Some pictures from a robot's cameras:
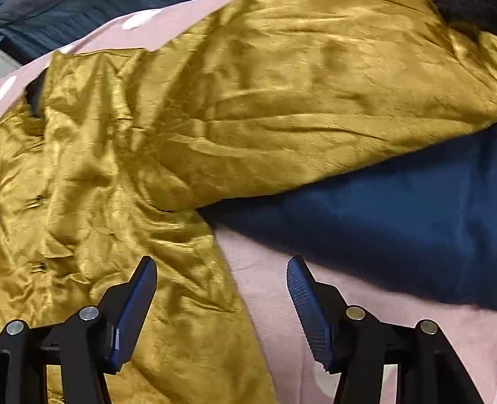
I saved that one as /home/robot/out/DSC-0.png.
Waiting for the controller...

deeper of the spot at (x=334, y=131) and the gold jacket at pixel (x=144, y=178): the gold jacket at pixel (x=144, y=178)
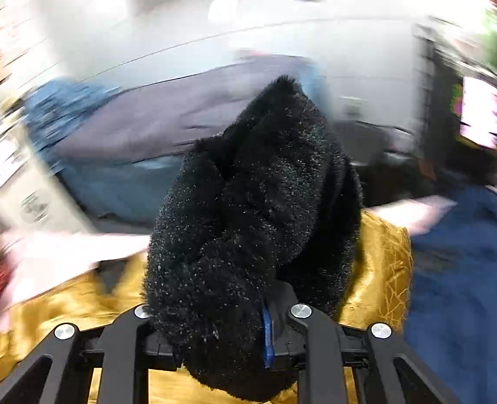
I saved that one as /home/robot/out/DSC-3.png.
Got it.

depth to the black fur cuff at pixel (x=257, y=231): 86 mm
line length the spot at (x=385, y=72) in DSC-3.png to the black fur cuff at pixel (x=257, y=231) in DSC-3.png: 1499 mm
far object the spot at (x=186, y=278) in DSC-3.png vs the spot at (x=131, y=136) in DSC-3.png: the spot at (x=131, y=136) in DSC-3.png
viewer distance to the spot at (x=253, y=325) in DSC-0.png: 214 mm
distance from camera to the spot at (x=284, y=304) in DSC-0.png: 213 mm
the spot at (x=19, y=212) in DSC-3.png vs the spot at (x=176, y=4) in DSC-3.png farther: the spot at (x=176, y=4) in DSC-3.png
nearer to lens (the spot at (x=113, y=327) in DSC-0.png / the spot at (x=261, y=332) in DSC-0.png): the spot at (x=113, y=327) in DSC-0.png
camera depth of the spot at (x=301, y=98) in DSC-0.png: 177 mm
